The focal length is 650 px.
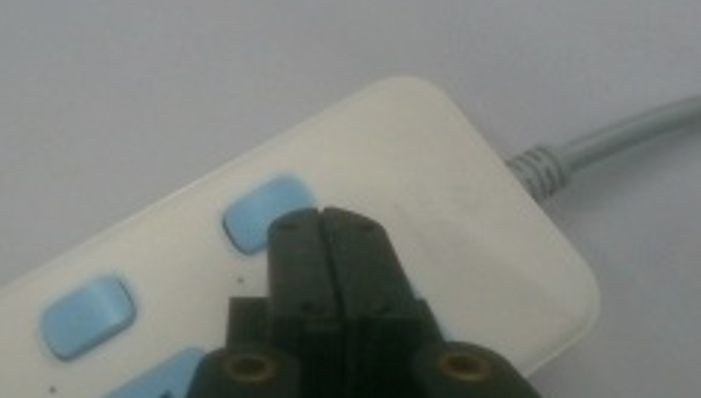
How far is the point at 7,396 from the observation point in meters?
0.116

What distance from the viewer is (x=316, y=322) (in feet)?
0.258

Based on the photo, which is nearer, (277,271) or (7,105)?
(277,271)

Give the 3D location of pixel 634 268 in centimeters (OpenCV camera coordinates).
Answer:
(7.1, 1.8, 17.3)

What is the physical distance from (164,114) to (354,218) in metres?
0.091

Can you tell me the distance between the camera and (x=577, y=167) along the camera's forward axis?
0.166 meters

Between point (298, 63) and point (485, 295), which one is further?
point (298, 63)

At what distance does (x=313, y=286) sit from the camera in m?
0.086

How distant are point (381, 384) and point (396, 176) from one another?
0.070 m

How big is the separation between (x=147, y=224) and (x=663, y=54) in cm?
15.8

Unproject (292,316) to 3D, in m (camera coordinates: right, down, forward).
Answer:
(-0.007, 0.014, 0.079)

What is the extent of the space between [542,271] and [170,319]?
3.01 inches

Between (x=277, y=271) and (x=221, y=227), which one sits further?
(x=221, y=227)

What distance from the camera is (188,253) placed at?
5.20 inches

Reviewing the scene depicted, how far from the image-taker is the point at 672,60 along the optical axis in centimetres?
20.2

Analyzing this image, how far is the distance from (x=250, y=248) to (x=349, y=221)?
32 mm

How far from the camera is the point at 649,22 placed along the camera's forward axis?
207 millimetres

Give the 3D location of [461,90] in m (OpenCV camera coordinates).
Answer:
(0.031, -0.031, 0.192)

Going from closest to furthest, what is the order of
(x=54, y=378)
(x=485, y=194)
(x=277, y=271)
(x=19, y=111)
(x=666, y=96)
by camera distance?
(x=277, y=271), (x=54, y=378), (x=485, y=194), (x=19, y=111), (x=666, y=96)

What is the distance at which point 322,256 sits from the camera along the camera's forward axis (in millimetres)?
93

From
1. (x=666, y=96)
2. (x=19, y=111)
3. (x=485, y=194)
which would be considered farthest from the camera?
(x=666, y=96)

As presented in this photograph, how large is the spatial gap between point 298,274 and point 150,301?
52 millimetres

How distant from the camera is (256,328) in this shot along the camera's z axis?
0.278 ft
